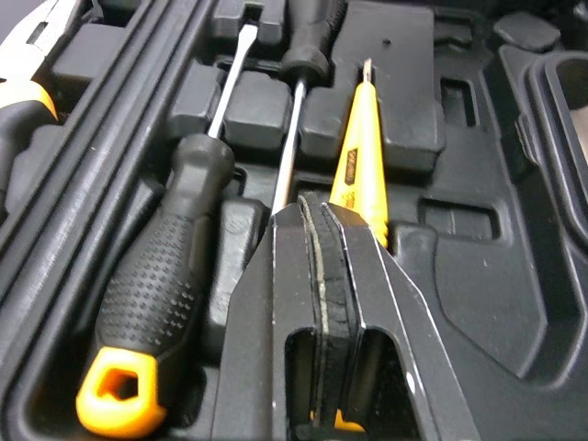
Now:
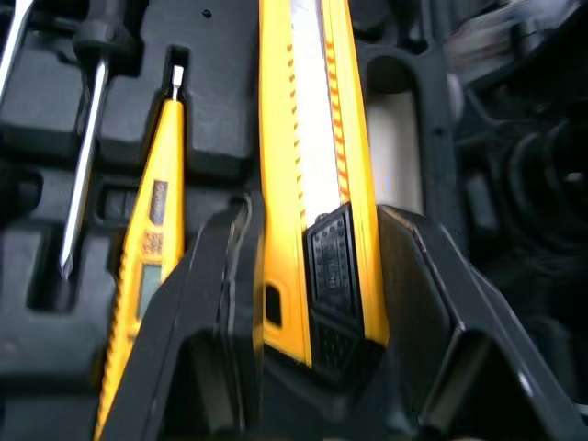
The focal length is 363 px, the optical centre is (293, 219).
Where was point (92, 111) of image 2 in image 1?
[294, 116]
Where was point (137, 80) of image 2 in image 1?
[331, 90]
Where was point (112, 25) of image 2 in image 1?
[311, 49]
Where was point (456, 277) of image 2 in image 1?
on the gripper
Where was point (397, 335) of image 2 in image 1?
on the gripper
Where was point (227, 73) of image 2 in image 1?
[410, 84]
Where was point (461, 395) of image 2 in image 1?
on the gripper
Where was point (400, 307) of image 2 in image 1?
on the gripper
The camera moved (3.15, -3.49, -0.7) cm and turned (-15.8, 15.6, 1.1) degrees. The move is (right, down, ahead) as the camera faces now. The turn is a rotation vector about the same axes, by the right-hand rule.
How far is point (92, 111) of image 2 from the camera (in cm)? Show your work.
Match in image 1: (294, 116)
Lens distortion: small
Corrected for the turn = (294, 116) rotated by (15.8, -15.6, -1.1) degrees = (182, -12)
Parallax in y = -12 − 111 = -123 px
Pixels from centre = -12 − 219 = -231 px
Depth = (focal length × move down − pixels from centre × move ahead) ÷ parallax = (363 × (-3.49) − (-231) × (-0.7)) ÷ (-123) = (-1266.87 − 161.7) ÷ (-123) = -1428.57 ÷ (-123) = 11.6 cm
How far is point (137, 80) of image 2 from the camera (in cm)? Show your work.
Match in image 1: (331, 90)
Lens distortion: small
Corrected for the turn = (331, 90) rotated by (15.8, -15.6, -1.1) degrees = (225, -41)
Parallax in y = -41 − 80 = -121 px
Pixels from centre = -41 − 219 = -260 px
Depth = (focal length × move down − pixels from centre × move ahead) ÷ parallax = (363 × (-3.49) − (-260) × (-0.7)) ÷ (-121) = (-1266.87 − 182) ÷ (-121) = -1448.87 ÷ (-121) = 12.0 cm
